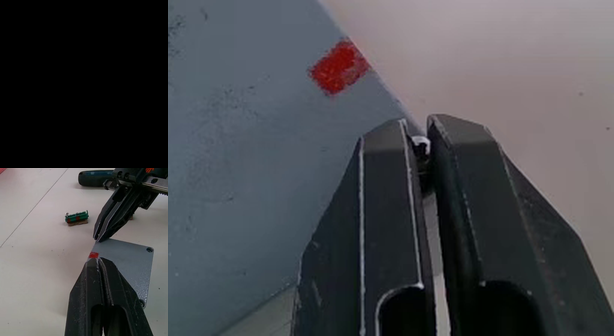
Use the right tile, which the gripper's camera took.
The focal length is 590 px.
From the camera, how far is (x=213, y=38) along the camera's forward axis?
117 mm

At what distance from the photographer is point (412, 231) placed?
7.4cm

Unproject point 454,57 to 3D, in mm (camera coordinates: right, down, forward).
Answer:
(18, -31, 162)

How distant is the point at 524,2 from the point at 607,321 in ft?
0.393

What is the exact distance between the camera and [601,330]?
0.207ft

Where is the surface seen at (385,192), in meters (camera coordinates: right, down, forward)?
(-0.001, 0.003, 0.085)

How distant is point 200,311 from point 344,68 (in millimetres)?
50

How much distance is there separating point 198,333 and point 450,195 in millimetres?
46

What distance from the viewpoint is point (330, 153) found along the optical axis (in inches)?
4.07

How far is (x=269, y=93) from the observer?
10.9 cm

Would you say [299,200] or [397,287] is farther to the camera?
[299,200]

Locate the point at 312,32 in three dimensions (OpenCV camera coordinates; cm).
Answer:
(-1.6, -2.7, 11.5)

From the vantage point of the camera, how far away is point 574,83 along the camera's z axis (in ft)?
0.499

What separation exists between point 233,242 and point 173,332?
1.7cm

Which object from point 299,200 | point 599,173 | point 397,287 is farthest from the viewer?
point 599,173

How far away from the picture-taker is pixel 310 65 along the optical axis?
111 millimetres

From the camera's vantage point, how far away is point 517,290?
0.065 meters

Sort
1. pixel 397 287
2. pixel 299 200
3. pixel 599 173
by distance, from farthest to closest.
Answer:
pixel 599 173
pixel 299 200
pixel 397 287

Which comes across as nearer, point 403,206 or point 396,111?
point 403,206

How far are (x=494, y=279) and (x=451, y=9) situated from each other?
0.118 m

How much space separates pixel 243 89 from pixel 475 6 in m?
0.084

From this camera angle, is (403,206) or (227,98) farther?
(227,98)

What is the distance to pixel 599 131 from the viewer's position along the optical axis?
0.146 metres
